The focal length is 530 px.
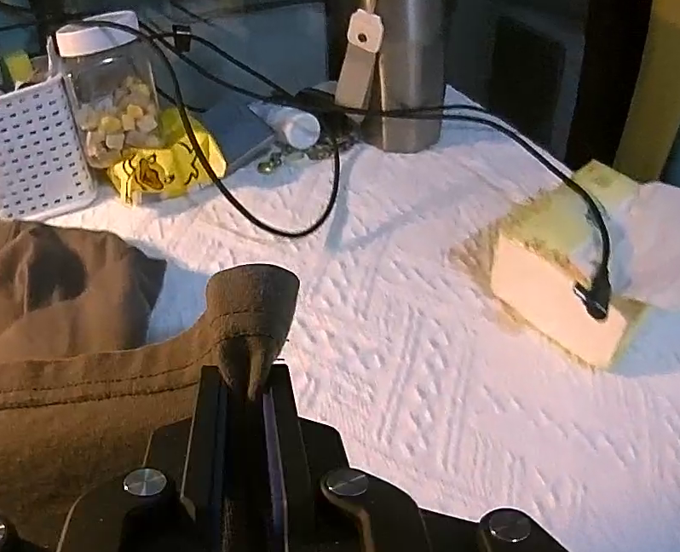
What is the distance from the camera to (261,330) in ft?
0.40

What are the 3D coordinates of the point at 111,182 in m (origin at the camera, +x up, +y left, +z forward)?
(0.080, 0.195, 0.415)

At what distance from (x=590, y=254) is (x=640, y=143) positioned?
0.60 meters

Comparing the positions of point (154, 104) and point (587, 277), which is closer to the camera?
point (587, 277)

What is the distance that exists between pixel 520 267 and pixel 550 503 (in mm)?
126

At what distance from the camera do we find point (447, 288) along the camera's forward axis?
31.9cm

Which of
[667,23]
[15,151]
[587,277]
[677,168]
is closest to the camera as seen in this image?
[587,277]

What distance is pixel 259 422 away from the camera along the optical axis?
0.10 m

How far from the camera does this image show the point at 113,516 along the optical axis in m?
0.06

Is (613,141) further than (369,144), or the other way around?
(613,141)

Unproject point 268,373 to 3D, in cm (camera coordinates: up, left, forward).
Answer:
(-2.1, 1.5, 11.2)

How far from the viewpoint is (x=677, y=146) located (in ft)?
2.30

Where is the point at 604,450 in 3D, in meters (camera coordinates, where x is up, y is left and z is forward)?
(-0.087, -0.136, 0.231)

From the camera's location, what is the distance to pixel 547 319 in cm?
27.8

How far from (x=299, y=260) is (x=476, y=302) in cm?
11.7

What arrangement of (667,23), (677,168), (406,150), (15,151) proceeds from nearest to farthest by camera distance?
(15,151)
(406,150)
(667,23)
(677,168)

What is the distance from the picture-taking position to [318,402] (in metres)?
0.26

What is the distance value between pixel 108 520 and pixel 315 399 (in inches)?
7.90

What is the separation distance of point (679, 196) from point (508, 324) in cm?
14.0

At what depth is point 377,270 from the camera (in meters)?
0.33

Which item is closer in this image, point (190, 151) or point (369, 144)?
point (190, 151)

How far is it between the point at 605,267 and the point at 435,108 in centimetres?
22.3

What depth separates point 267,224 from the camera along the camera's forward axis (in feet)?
1.22
